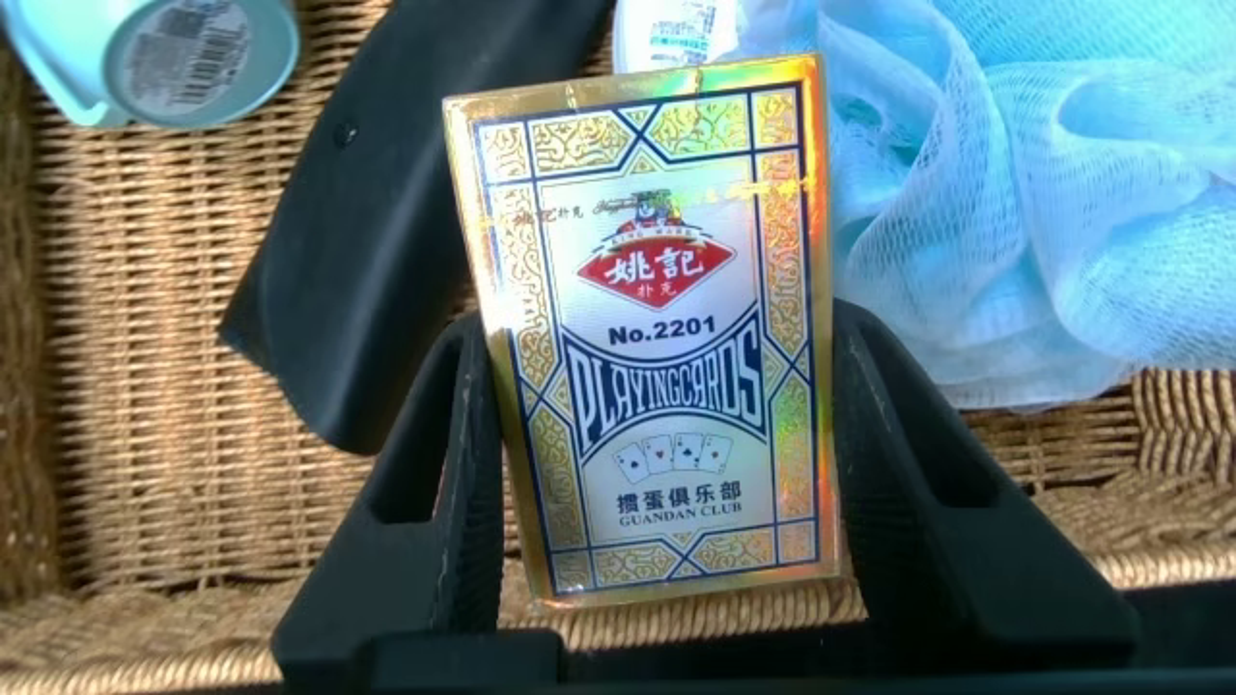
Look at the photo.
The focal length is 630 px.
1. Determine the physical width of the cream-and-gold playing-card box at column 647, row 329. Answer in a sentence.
I'd say 5.5 centimetres.
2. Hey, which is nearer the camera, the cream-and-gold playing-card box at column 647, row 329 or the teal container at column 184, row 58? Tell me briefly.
Going with the cream-and-gold playing-card box.
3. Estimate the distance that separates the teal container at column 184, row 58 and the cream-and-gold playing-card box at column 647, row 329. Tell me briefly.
Estimated: 17.4 centimetres.
